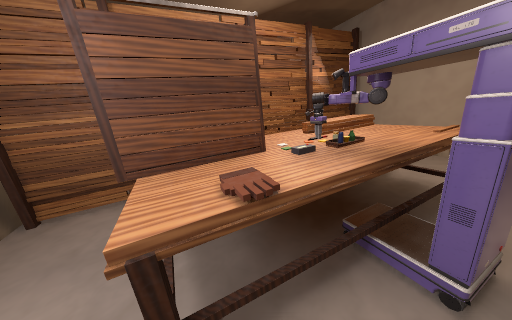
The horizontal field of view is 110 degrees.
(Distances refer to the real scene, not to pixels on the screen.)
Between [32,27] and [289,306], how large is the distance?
3.693 metres

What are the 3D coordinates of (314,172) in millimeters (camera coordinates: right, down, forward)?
(332, 71, 1024)

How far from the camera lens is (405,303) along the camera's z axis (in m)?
1.058

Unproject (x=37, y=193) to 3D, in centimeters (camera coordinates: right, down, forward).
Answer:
(-278.2, 42.7, 229.7)

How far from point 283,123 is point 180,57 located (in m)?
2.694

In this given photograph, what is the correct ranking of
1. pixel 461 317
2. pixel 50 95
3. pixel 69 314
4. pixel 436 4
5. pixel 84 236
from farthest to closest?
pixel 436 4, pixel 50 95, pixel 84 236, pixel 69 314, pixel 461 317

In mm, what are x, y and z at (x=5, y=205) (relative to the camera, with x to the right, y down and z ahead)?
(-3120, 567, 2247)

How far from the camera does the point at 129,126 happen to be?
3.777ft

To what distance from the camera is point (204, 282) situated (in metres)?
1.318

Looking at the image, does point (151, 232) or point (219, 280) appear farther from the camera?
point (219, 280)

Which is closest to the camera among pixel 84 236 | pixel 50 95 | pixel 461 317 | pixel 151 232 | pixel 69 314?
pixel 151 232

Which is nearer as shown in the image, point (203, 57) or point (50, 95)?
point (203, 57)

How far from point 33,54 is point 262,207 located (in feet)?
10.452

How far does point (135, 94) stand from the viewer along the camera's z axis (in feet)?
3.711

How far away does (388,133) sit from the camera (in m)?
1.862

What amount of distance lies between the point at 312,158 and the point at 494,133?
0.801 m

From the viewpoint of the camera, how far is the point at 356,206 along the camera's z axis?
2.056 meters

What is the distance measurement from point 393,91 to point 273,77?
259.5cm

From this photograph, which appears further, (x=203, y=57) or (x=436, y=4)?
(x=436, y=4)

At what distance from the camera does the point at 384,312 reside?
102.5cm

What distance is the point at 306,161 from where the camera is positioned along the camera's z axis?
1.233 m

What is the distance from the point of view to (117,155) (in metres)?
1.155

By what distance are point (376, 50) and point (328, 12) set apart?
12.689ft
